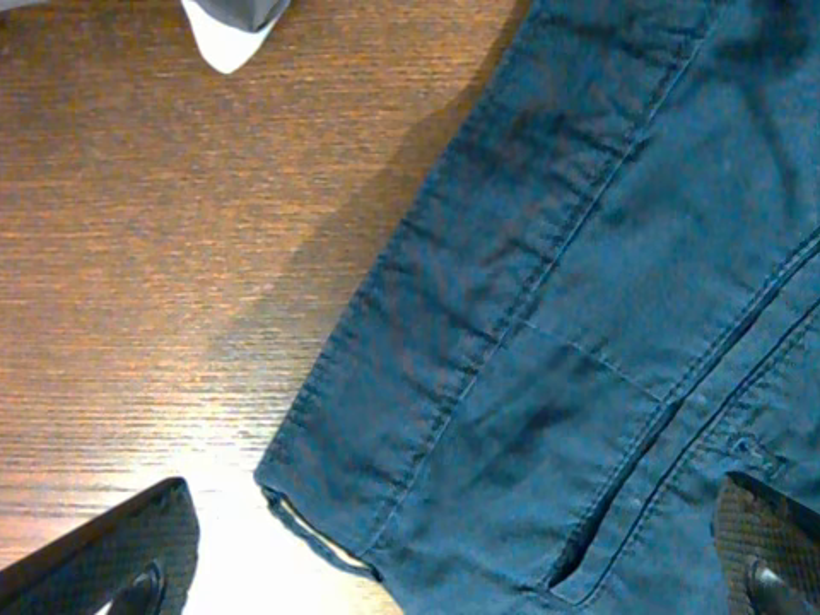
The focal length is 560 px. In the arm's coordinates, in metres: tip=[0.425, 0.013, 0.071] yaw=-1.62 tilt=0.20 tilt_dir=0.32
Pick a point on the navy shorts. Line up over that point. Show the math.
Navy shorts: pixel (680, 299)
Spot straight below the gripper: (473, 364)
Error right in the picture ≈ 0.059 m
Error up in the picture ≈ 0.020 m
Picture right, in the arm's axes = (cos(yaw), sin(yaw)) = (cos(-1.62), sin(-1.62)) = (-0.049, -0.999)
Picture up, in the arm's axes = (-sin(yaw), cos(yaw)) = (0.999, -0.049)
Move = error right · picture right + error up · picture up = 0.059 · (-0.049, -0.999) + 0.020 · (0.999, -0.049) = (0.017, -0.060) m
Target = tip + move = (0.425, 0.013) + (0.017, -0.060) = (0.442, -0.047) m
Length of the move = √(0.017² + (-0.060)²) = 0.062 m
Already lined up (within 0.02 m)? 0.062 ≥ 0.02, so no
